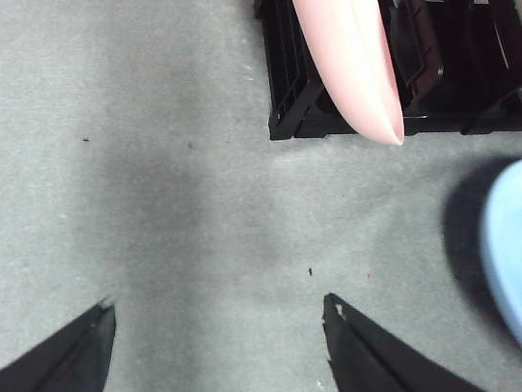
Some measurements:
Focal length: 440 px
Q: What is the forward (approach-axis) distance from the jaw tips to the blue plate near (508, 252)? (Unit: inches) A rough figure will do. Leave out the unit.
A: 8
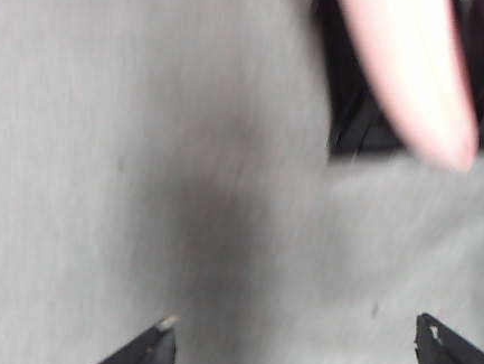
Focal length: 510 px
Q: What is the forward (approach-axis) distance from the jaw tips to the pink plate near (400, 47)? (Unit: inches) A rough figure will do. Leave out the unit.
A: 5
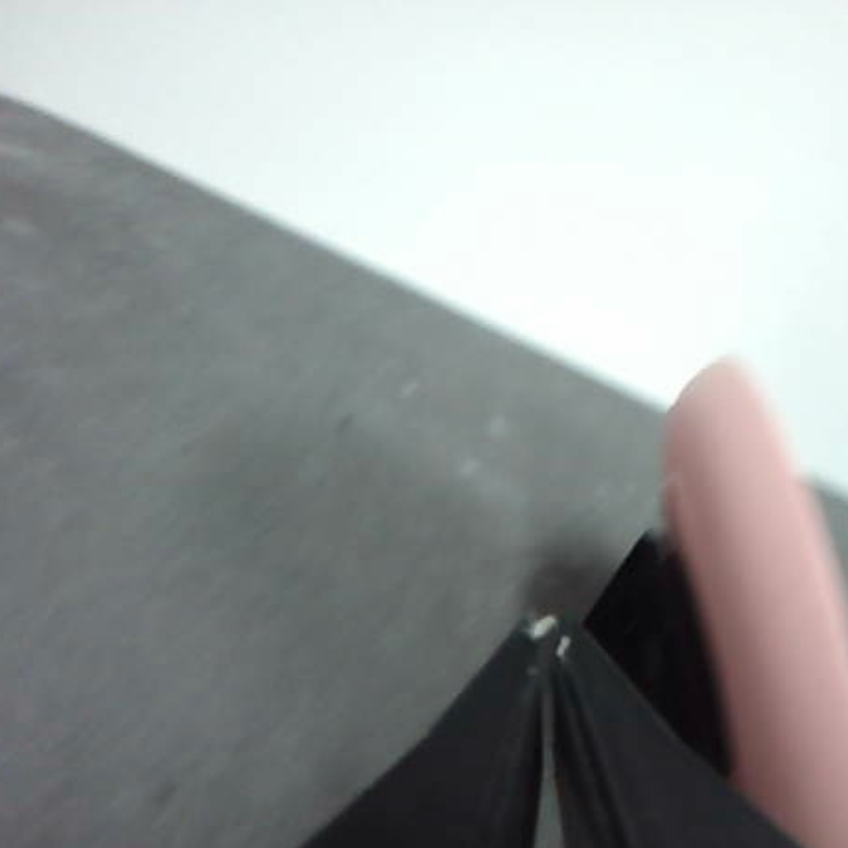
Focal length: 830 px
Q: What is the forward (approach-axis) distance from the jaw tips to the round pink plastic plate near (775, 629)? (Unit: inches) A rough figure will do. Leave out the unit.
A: 4
